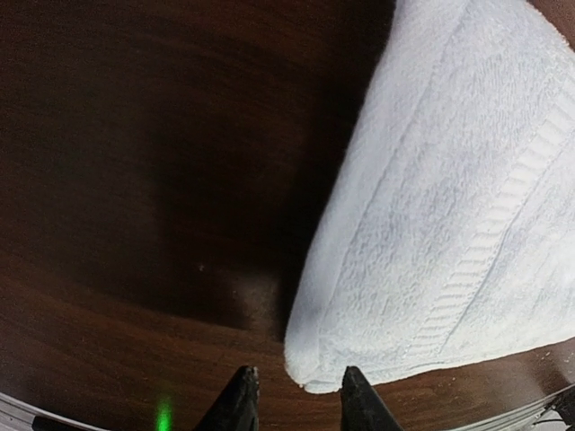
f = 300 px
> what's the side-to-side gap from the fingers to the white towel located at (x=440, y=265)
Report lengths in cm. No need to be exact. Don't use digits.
right by five centimetres
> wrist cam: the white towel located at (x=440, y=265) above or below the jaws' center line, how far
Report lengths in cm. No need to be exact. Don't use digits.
up by three centimetres
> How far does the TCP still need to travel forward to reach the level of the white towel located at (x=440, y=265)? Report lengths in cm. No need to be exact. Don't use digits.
three centimetres
